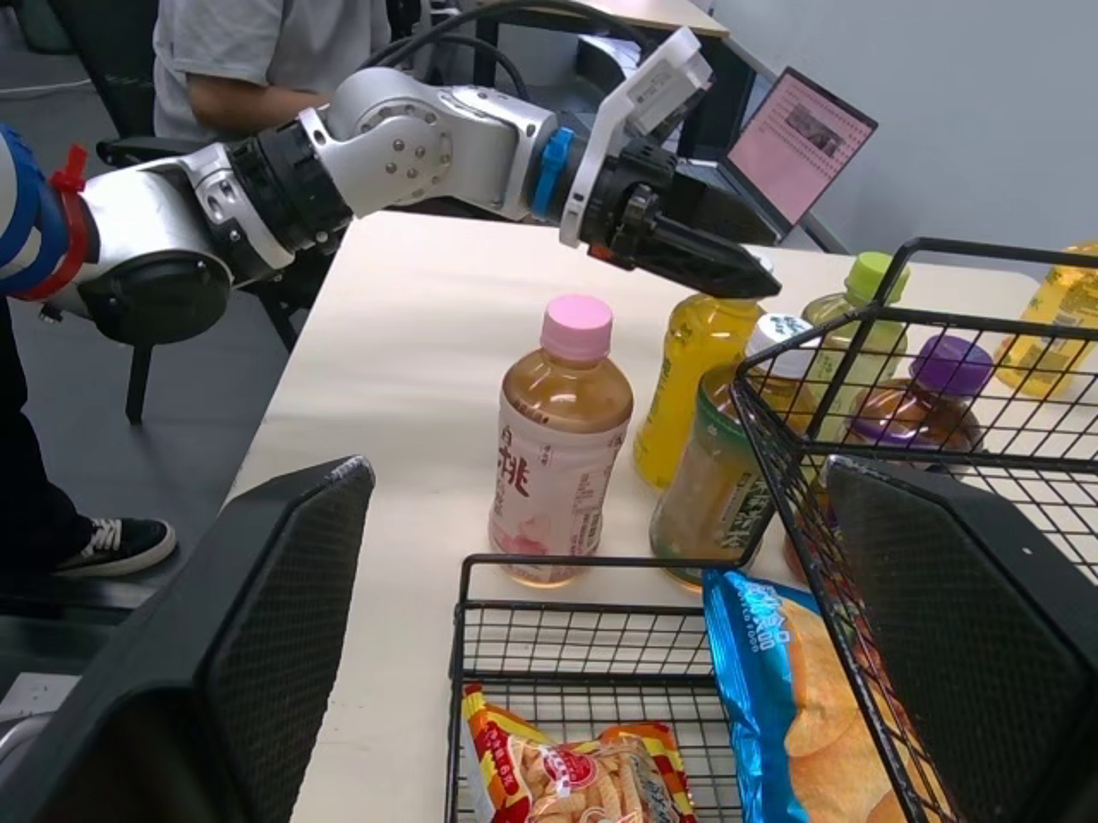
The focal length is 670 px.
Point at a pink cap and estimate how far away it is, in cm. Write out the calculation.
Location: (577, 324)
Edges: (542, 328), (611, 328)
Size in pixels = 611 − 542 = 69 px
Physical size ≈ 2.9 cm
Distance = focal length × physical size ÷ size in pixels = 670 × 2.9 ÷ 69 = 28.2 cm
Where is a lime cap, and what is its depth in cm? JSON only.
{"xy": [870, 264], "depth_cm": 34.5}
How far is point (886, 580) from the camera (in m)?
0.086
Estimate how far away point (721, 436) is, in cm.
29.5
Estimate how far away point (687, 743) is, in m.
0.275
